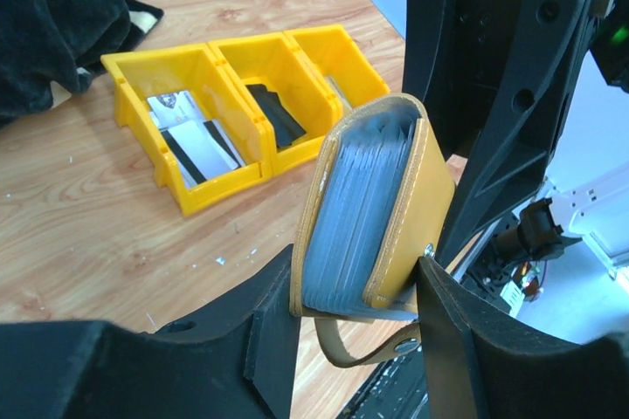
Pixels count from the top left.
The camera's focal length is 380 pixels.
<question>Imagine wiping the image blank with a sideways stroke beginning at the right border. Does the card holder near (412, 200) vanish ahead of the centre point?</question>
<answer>yes</answer>
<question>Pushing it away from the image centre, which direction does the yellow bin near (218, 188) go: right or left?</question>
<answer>left</answer>
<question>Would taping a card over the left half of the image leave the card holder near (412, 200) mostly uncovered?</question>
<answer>yes</answer>
